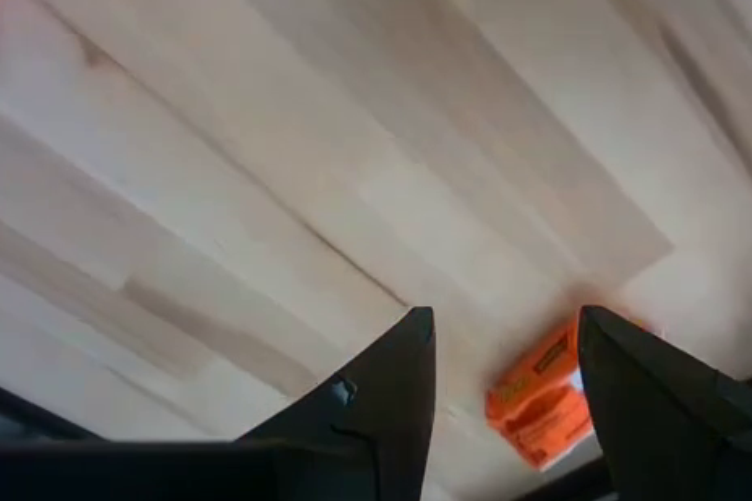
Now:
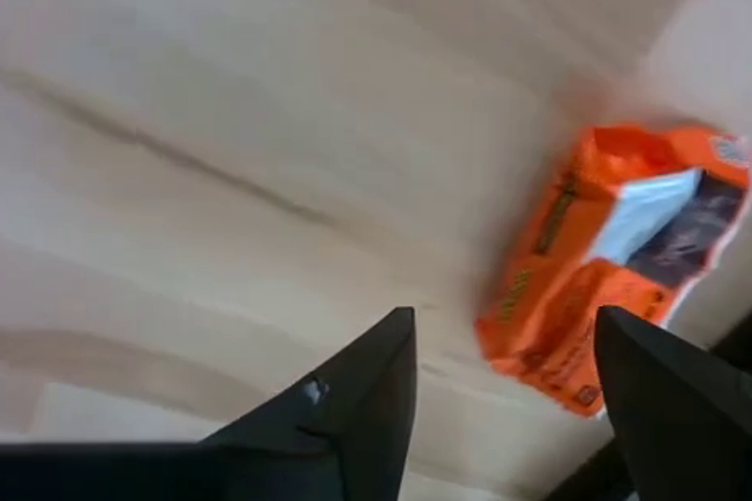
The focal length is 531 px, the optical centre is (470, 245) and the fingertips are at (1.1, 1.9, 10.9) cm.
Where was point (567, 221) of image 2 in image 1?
[556, 360]
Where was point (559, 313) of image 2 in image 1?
[537, 405]
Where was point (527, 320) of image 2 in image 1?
[518, 404]
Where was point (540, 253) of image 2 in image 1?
[536, 372]
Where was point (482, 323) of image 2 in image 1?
[489, 394]
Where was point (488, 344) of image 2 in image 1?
[490, 409]
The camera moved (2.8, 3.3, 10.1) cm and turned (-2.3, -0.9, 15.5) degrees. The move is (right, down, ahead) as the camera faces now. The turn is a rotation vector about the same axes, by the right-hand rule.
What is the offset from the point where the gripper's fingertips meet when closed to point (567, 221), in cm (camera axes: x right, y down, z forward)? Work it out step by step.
In image 1: (556, 360)
Lens distortion: small
With the camera's turn undone = (556, 360) rotated by (2.3, 0.9, -15.5) degrees = (589, 310)
Disparity in y = 310 - 221 = 89 px
Pixels from centre = 310 - 245 = 65 px
Depth = (focal length * move down - pixels from centre * move ahead) / disparity = (531 * 3.3 - 65 * 10.1) / 89 = (1752.3 - 656.5) / 89 = 1095.8 / 89 = 12.3 cm
Right of the camera = (x - centre x) * depth / focal length = (567 - 470) * 12.3 / 531 = 2.2 cm
Down from the camera = (y - centre y) * depth / focal length = (221 - 245) * 12.3 / 531 = -0.6 cm
Offset = (right, down, depth) - fingertips = (2.2, -0.6, 12.3) - (1.1, 1.9, 10.9) = (1.1, -2.5, 1.4) cm
Between the fingers? no
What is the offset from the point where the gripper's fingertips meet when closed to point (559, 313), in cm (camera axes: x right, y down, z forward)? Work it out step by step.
In image 1: (537, 405)
Lens distortion: small
With the camera's turn undone = (537, 405) rotated by (2.3, 0.9, -15.5) degrees = (582, 358)
Disparity in y = 358 - 313 = 45 px
Pixels from centre = 358 - 245 = 113 px
Depth = (focal length * move down - pixels from centre * move ahead) / disparity = (531 * 3.3 - 113 * 10.1) / 45 = (1752.3 - 1141.3) / 45 = 611 / 45 = 13.6 cm
Right of the camera = (x - centre x) * depth / focal length = (559 - 470) * 13.6 / 531 = 2.3 cm
Down from the camera = (y - centre y) * depth / focal length = (313 - 245) * 13.6 / 531 = 1.7 cm
Offset = (right, down, depth) - fingertips = (2.3, 1.7, 13.6) - (1.1, 1.9, 10.9) = (1.2, -0.2, 2.7) cm
Between the fingers? no
